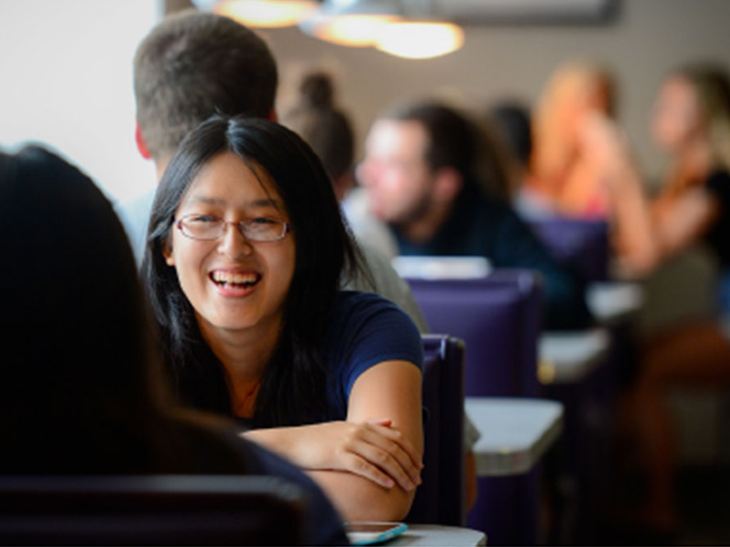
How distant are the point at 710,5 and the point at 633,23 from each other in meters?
0.39

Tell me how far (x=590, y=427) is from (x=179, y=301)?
4803 mm

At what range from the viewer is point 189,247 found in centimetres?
295

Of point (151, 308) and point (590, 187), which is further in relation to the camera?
point (590, 187)

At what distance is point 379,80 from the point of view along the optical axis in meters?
11.4

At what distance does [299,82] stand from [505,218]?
1.19 metres

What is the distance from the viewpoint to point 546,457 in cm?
631

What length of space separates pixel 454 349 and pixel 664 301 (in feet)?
23.7

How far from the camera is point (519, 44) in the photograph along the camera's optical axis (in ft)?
36.7

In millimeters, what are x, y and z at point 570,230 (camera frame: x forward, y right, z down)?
(8699, 797, -166)

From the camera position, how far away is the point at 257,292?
297 cm

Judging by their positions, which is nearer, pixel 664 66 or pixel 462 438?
pixel 462 438

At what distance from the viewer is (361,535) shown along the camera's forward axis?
2.52m

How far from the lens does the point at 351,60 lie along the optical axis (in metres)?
11.4

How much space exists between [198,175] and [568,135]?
784 cm

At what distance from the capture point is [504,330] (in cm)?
483

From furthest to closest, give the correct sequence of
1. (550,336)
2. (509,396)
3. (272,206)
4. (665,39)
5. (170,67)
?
1. (665,39)
2. (550,336)
3. (509,396)
4. (170,67)
5. (272,206)

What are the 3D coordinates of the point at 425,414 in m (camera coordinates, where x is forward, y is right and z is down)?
(3.06, 0.08, 0.19)

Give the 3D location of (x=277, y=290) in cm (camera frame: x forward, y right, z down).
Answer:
(299, -12, 2)

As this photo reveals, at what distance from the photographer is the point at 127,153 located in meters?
5.52

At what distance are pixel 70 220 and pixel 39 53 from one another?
351 centimetres

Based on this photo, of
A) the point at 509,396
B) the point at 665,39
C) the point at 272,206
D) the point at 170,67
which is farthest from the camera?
the point at 665,39

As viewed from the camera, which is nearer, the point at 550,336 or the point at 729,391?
the point at 550,336
